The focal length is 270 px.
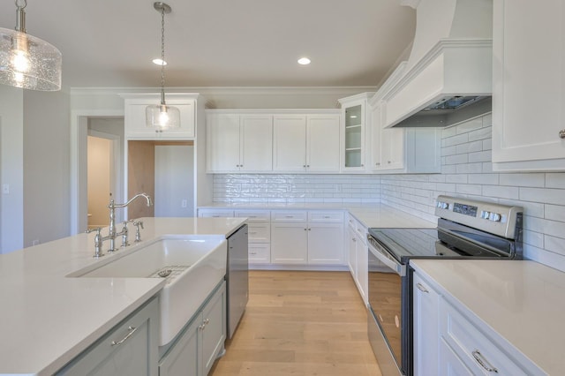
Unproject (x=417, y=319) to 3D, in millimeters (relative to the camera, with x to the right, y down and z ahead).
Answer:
(635, 623, 1294)

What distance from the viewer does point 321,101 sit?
162 inches

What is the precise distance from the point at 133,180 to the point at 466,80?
3871mm

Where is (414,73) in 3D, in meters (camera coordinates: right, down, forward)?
(0.83, -0.72, 1.72)

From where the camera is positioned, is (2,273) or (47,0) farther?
(47,0)

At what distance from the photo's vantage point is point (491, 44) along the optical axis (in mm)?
1359

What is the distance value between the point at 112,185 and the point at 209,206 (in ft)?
9.83

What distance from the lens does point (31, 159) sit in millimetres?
3682

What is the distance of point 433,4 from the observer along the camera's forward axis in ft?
5.26

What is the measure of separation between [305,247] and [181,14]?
2.84 meters

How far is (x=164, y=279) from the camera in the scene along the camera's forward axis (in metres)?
1.09

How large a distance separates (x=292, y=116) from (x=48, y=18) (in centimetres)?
266

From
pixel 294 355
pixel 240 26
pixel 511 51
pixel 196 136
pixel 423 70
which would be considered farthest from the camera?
pixel 196 136

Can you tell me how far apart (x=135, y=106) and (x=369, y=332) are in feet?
12.0

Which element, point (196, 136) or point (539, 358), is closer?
point (539, 358)

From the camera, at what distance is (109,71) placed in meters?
3.51

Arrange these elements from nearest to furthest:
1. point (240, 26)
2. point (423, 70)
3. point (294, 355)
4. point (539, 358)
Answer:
point (539, 358) < point (423, 70) < point (294, 355) < point (240, 26)

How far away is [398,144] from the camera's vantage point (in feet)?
8.16

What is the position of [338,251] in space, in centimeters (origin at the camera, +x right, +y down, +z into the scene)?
(74, 83, 360)

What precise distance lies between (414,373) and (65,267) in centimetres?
167

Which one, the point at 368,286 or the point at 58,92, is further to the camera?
the point at 58,92

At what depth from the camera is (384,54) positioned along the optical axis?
2951 mm

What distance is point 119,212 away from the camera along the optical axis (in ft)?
14.8
